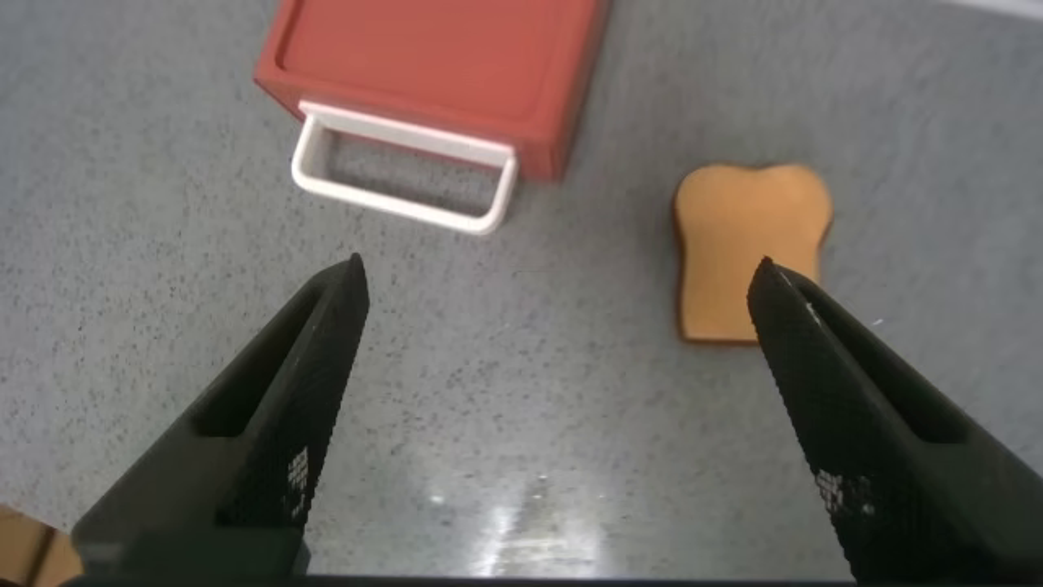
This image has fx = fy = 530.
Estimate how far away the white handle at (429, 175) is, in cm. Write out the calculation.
True span: about 14.9 cm
Opposite edges: (297, 146), (510, 194)
Span in the image = sqrt((510 - 297)^2 + (194 - 146)^2) = 218 px
Depth = focal length * true span / span in the image = 530 * 14.9 / 218 = 36.2 cm
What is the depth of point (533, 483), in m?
0.349
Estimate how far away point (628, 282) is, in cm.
36.0
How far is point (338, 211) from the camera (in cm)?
39.3
